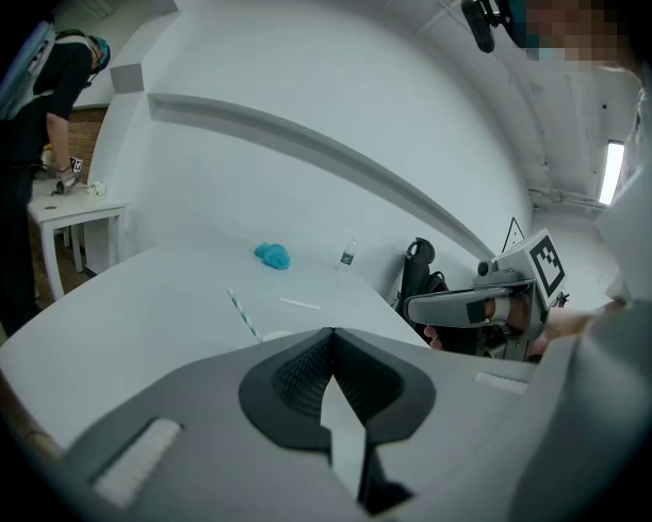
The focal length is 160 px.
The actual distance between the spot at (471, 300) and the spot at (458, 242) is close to 79.3 inches.
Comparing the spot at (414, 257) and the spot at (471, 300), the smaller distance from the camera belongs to the spot at (471, 300).
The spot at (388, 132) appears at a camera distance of 33.5 inches.
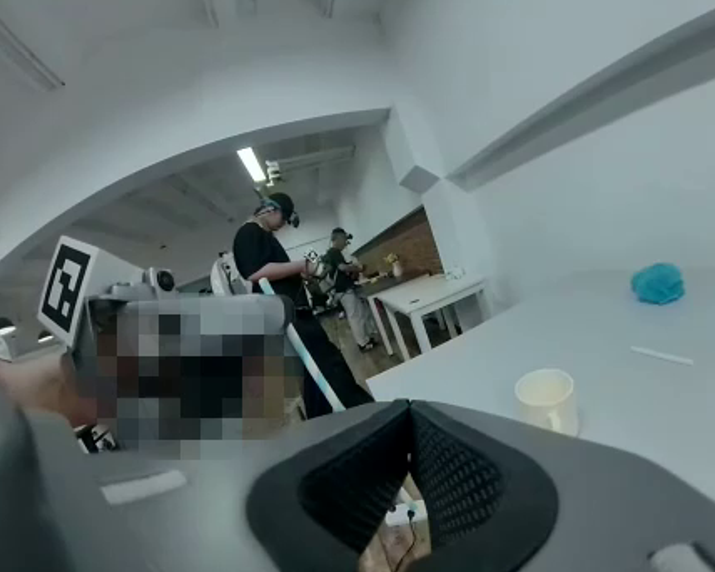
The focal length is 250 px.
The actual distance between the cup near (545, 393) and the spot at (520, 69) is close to 50.0 inches.
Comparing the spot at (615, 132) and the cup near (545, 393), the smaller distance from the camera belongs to the cup near (545, 393).
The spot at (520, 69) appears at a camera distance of 29.0 inches.
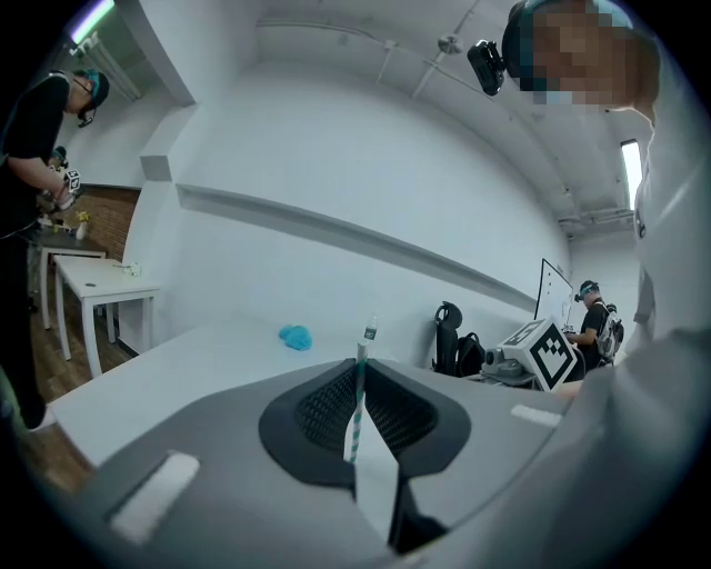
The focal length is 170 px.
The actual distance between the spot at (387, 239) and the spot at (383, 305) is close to 19.6 inches.
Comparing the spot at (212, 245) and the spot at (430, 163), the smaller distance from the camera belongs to the spot at (212, 245).
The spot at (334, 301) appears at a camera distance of 47.0 inches.
